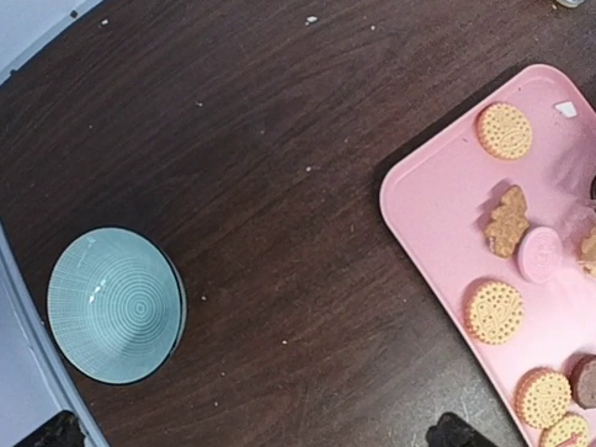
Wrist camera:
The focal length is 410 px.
Which vertical line of a 3x3 composition grid lies closer to the tan cookie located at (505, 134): left or right?
A: left B: right
B
Of the two upright gridlines in a rule-of-thirds overlay, which one, right or left, is more distant from the pink tray located at (440, 196)?
A: left B: right
A
